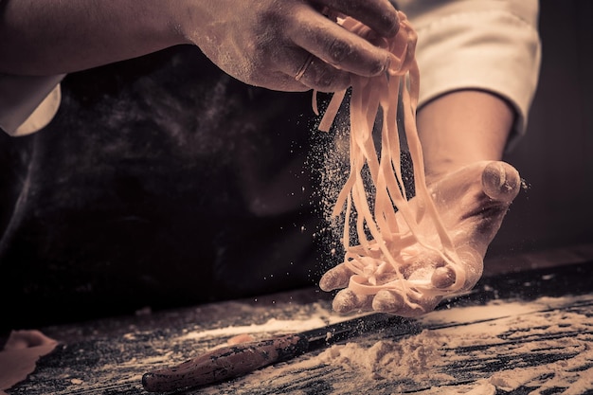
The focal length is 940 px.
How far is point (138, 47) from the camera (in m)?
0.732
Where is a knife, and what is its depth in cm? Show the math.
Pixel: (267, 352)
Opposite edges: (142, 385), (417, 324)
Apparent span = √((417 − 142)² + (385 − 324)²) = 282 px
Physical span ≈ 21.0 cm
Depth = focal length × physical span ÷ apparent span = 940 × 21.0 ÷ 282 = 70.0 cm
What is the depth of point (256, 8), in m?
0.611
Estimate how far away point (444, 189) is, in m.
0.778
